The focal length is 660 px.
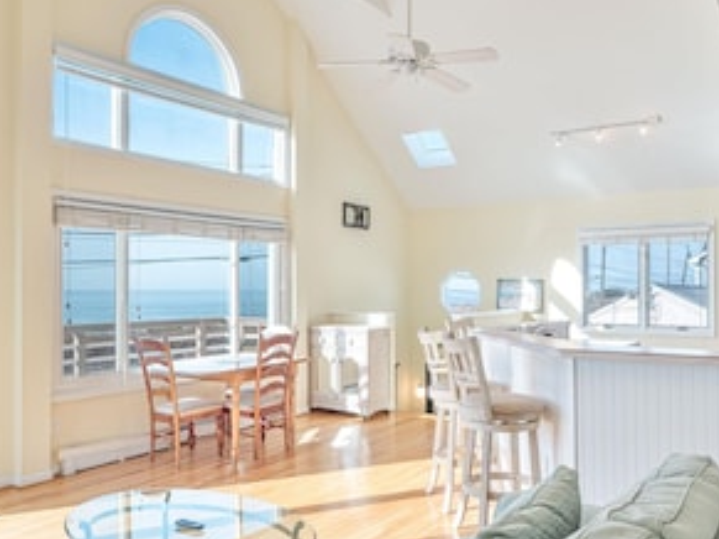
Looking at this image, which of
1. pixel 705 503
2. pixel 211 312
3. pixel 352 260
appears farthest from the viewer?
pixel 352 260

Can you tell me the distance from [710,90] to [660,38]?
682mm

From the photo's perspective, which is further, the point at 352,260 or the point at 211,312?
the point at 352,260

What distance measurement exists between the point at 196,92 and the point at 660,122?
407 centimetres

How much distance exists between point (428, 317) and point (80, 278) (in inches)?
169

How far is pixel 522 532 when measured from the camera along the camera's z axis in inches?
50.9

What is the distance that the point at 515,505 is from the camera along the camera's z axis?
5.11 feet

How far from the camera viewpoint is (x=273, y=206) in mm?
6524

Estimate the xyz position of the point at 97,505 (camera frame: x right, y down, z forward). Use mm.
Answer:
(-1062, 975, 2814)

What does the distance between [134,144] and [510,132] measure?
3498 millimetres

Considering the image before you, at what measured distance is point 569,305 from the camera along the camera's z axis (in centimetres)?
720

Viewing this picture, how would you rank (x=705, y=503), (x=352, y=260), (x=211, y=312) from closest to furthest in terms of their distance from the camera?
(x=705, y=503)
(x=211, y=312)
(x=352, y=260)

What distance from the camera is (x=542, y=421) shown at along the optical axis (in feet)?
10.7

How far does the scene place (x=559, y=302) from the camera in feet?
23.8

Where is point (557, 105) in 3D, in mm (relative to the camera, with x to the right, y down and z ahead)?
(1860, -1522, 6019)

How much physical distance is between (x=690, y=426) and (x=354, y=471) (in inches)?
102

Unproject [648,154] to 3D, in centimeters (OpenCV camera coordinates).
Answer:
(284, -111, 622)

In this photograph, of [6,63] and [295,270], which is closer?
[6,63]

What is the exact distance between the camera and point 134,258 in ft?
17.9

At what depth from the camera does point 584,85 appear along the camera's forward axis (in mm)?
5705

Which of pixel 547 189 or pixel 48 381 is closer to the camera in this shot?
pixel 48 381

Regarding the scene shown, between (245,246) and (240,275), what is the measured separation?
29 cm

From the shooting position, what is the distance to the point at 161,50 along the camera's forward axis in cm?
563
